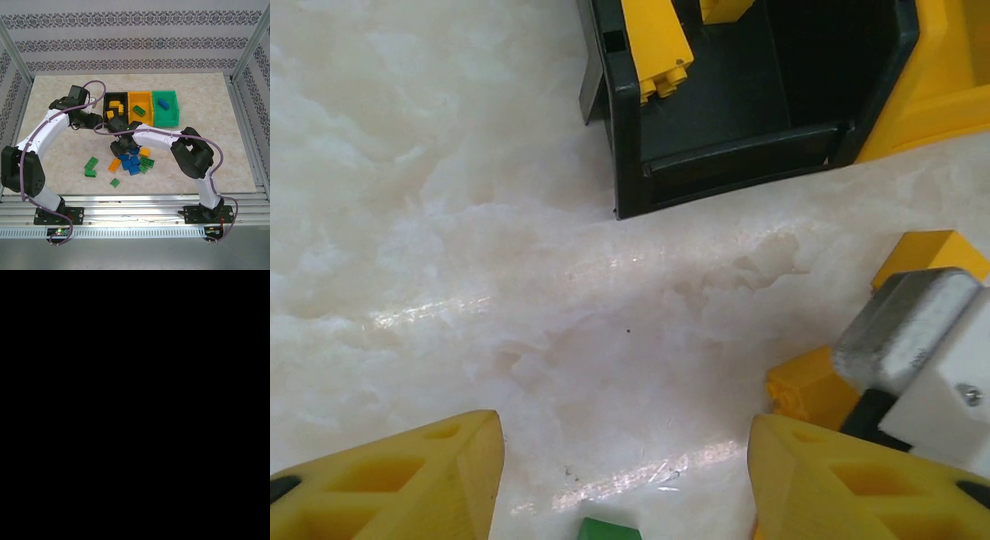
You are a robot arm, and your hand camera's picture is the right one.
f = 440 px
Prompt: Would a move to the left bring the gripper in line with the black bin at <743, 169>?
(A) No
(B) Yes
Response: A

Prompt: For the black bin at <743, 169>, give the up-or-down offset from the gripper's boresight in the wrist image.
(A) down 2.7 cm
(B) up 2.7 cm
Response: B

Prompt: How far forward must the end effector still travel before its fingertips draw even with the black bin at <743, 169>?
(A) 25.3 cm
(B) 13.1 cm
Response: B

